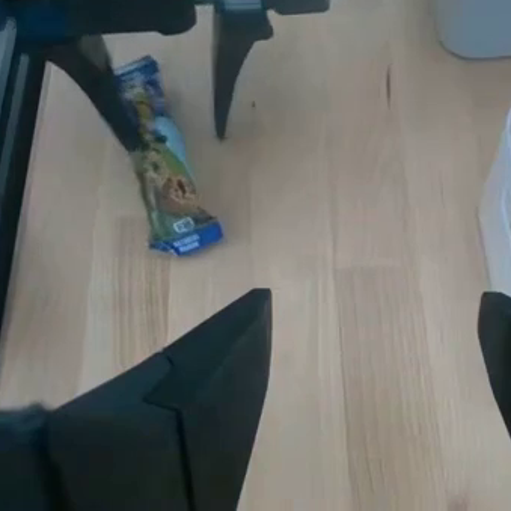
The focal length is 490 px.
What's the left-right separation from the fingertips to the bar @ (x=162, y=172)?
10.8 centimetres left.
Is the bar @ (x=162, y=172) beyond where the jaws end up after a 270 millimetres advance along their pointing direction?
No.
